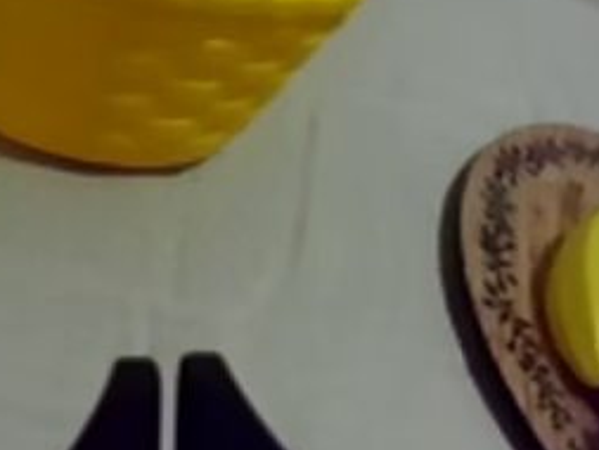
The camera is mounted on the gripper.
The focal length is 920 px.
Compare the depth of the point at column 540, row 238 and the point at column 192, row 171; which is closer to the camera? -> The point at column 192, row 171
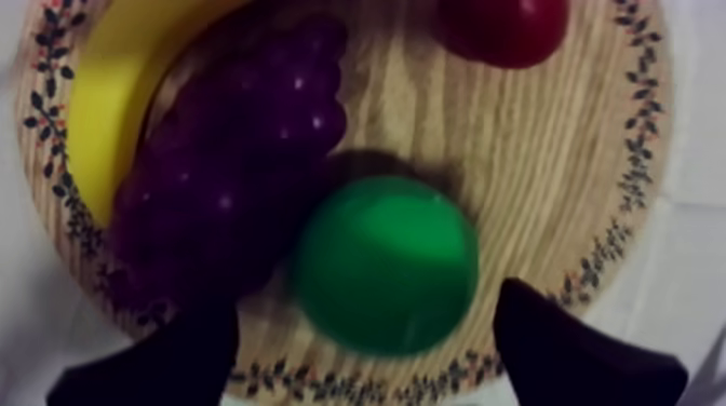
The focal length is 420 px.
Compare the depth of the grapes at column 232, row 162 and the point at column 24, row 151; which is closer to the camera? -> The grapes at column 232, row 162
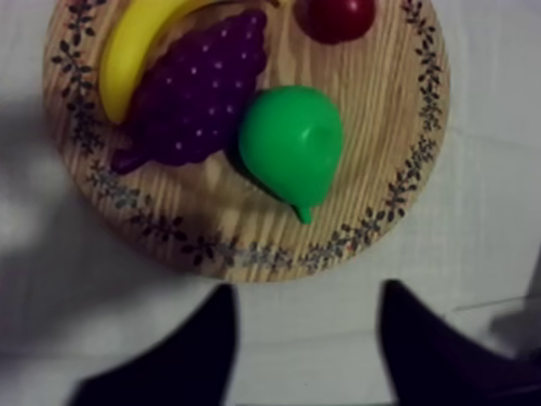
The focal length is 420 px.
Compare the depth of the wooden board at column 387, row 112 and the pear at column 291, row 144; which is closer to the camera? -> The pear
